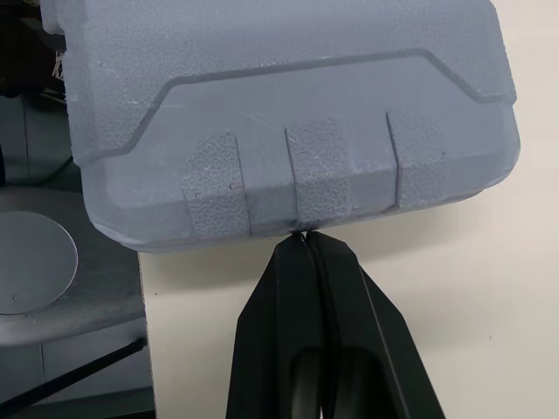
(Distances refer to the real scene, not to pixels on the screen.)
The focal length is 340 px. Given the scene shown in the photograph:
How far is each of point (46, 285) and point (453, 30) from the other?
239 millimetres

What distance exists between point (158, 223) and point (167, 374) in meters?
0.064

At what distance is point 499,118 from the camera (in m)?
0.090

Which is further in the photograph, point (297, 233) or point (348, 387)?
point (297, 233)

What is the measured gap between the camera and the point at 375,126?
0.084m

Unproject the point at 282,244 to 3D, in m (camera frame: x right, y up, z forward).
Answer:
(0.000, -0.007, 0.076)

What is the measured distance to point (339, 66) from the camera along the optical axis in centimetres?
8.4

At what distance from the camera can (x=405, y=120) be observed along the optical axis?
0.279ft

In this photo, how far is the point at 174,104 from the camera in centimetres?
8.0

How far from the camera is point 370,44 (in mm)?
86

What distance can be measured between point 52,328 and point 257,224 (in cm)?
20.4

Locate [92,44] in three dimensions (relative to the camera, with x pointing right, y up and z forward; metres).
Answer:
(-0.045, 0.040, 0.079)

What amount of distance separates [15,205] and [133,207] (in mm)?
184

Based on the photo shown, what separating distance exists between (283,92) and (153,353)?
9.4 cm

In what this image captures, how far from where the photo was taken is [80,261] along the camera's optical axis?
22.0 cm

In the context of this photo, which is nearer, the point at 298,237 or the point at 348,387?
the point at 348,387

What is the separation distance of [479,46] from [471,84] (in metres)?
0.011

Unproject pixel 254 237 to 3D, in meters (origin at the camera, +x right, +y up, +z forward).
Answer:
(-0.007, -0.006, 0.086)

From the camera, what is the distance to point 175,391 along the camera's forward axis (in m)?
0.114

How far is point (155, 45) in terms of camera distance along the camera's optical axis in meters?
0.080
